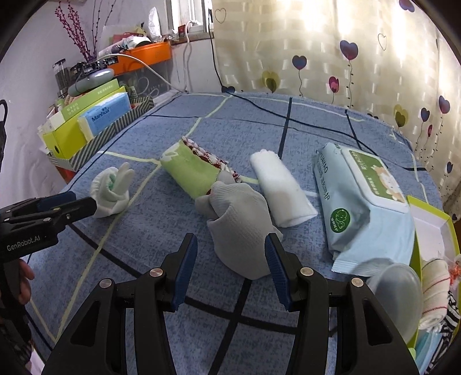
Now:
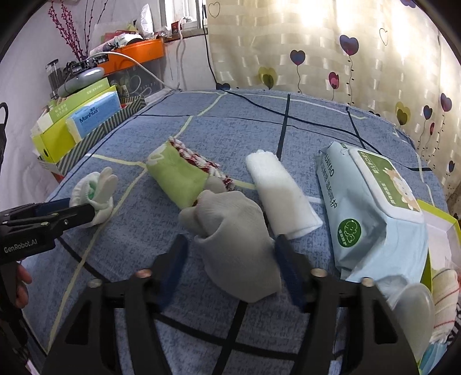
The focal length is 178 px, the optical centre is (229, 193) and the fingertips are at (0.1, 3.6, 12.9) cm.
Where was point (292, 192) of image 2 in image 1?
[290, 186]
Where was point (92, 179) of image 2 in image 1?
[111, 173]
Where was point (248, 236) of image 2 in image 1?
[253, 220]
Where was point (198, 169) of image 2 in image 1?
[211, 165]
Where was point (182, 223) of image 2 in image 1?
[197, 208]
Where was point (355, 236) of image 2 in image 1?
[344, 222]
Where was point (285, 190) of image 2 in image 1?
[285, 184]
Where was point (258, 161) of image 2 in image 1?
[261, 160]
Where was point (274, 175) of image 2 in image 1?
[275, 172]
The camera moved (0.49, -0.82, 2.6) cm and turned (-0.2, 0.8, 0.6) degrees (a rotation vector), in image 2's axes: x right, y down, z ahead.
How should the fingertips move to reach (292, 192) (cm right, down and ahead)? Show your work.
In image 1: (290, 186)
Lens distortion: small
Corrected for the turn = (290, 186) rotated by (0.2, -0.8, -0.6) degrees = (287, 185)
Parallax in y = 185 - 192 = -7 px, too small to triangulate
Estimated depth ≈ 16.3 cm
Right of the camera ≈ 6.0 cm
Down from the camera ≈ -0.1 cm
From the fingertips = (right, down, depth) - fingertips = (6.0, -0.1, 16.3) - (0.1, 3.6, 12.9) = (5.9, -3.7, 3.4) cm
If I closed now, would that point be between the fingertips? no
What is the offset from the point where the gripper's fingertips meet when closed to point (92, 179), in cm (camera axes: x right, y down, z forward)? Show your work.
In image 1: (111, 173)
Lens distortion: too large to triangulate
Estimated depth ≈ 14.8 cm
Right of the camera ≈ -14.6 cm
Down from the camera ≈ -1.5 cm
From the fingertips = (right, down, depth) - fingertips = (-14.6, -1.5, 14.8) - (0.1, 3.6, 12.9) = (-14.7, -5.1, 1.9) cm
If I closed now, would that point be between the fingertips? no
